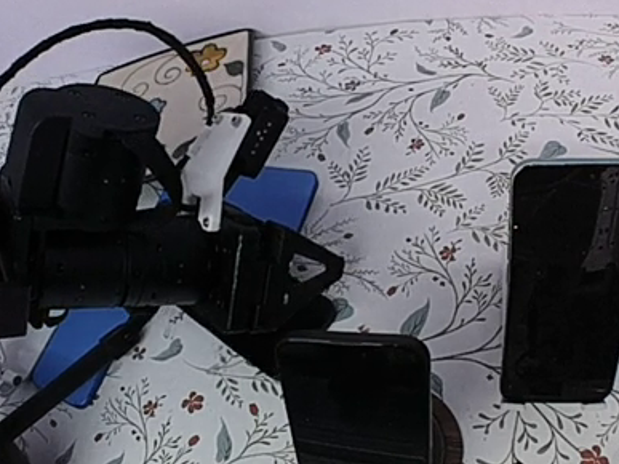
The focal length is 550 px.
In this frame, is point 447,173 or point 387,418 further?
point 447,173

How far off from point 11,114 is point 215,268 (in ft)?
1.840

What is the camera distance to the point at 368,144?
47.7cm

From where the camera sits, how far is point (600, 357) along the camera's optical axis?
0.276 m

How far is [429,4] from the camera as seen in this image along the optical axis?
54.7 cm

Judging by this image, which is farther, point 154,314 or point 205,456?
point 154,314

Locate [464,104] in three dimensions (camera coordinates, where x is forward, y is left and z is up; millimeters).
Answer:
(477, -143, 116)

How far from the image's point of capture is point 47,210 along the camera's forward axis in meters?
0.244

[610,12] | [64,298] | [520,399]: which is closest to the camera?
[64,298]

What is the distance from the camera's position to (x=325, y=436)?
0.257 metres

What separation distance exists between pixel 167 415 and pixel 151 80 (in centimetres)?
40.0

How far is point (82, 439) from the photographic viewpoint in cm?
38.1

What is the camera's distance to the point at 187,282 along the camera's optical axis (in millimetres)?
312

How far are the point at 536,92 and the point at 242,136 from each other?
0.298 metres

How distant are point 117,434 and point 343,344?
0.240m

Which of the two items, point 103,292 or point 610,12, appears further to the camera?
point 610,12

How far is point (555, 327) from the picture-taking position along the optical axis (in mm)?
278

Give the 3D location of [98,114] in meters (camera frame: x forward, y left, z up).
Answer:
(0.244, 0.101, 0.057)

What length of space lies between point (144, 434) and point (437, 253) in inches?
10.06

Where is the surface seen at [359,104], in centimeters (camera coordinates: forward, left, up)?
(50.9, -4.8, 12.1)

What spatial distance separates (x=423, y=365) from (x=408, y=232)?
0.202 metres

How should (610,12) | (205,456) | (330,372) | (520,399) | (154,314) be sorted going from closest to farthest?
(330,372), (520,399), (205,456), (154,314), (610,12)

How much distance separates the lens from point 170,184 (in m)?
0.296
